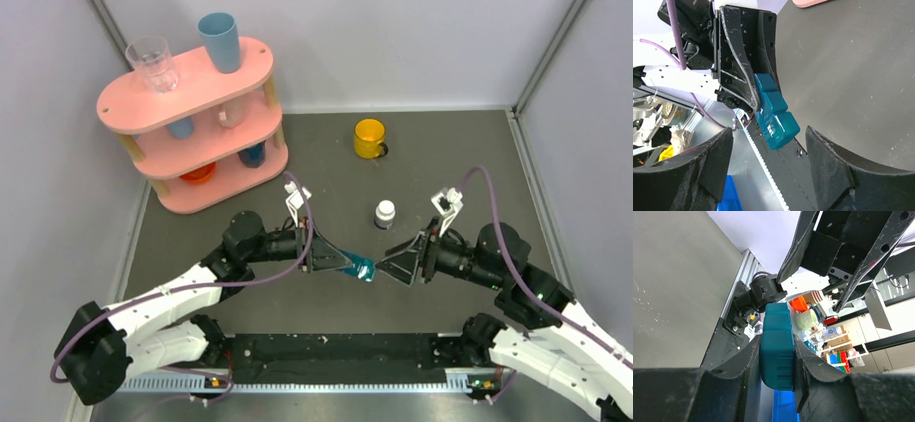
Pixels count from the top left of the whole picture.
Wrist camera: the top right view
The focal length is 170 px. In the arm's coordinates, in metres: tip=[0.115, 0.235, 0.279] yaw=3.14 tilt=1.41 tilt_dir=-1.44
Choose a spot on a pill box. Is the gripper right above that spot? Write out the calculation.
Pill box: at (775, 115)
Where the gripper would land: (786, 137)
Error right in the picture ~ -0.007 m
Error up in the picture ~ 0.023 m
Picture right, in the arm's axes = (cos(yaw), sin(yaw)) = (cos(3.14), sin(3.14)) = (-1.000, 0.002)
Picture up, in the arm's axes = (-sin(yaw), cos(yaw)) = (-0.002, -1.000)
Move = error right * picture right + error up * picture up = -0.007 * (-1.000, 0.002) + 0.023 * (-0.002, -1.000) = (0.007, -0.023) m
New position = tip + move = (0.115, 0.235) + (0.007, -0.023) = (0.122, 0.212) m
Distance to move = sqrt(0.007**2 + (-0.023)**2) = 0.024 m
Lined up (within 0.02 m)? 0.024 >= 0.02, so no
